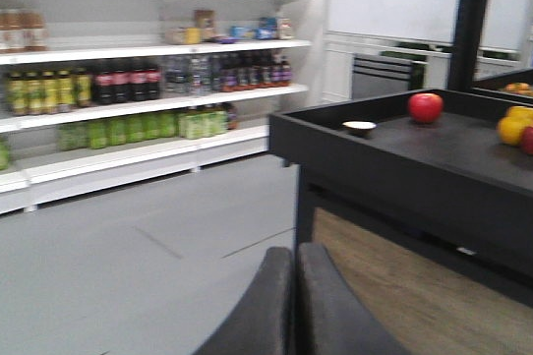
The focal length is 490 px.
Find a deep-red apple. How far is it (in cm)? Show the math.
Location: (423, 105)
Edge pixels: (408, 108), (442, 108)
Apparent span = 442 - 408 = 34 px
True span: about 9.3 cm
Distance from the camera = focal length * true span / apparent span = 490 * 9.3 / 34 = 134.0 cm
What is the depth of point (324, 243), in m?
1.203
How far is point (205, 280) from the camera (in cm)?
181.3
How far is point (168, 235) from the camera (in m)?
2.138
